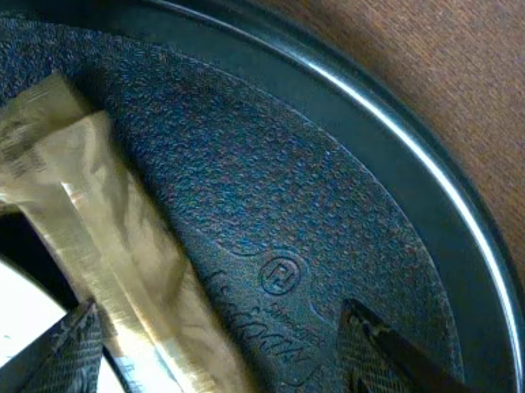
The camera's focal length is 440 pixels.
Input: How far must the end effector travel sideways and vertically to aim directly at the gold wrapper located at <106, 242>, in centimetres? Roughly is fine. Count right and down as positive.
Output: [-3, 0]
Input: From the fingertips, how far forward (along the gripper axis) is the gold wrapper located at <106, 242>, in centimetres? Roughly is fine.
Output: 3
